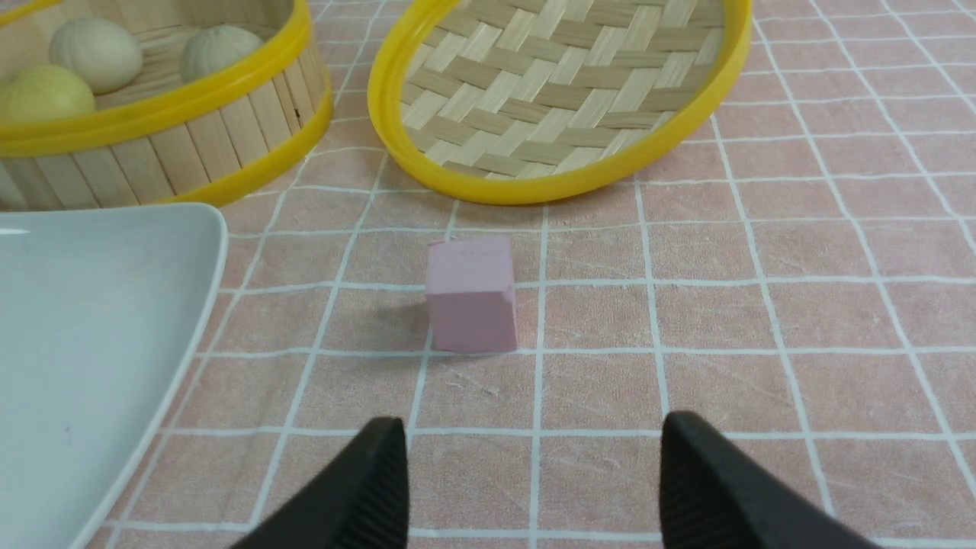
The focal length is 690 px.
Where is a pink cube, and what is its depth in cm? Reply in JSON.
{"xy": [471, 297], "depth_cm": 26.9}
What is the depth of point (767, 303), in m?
0.295
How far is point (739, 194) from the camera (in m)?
0.353
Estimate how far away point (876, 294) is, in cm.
29.3
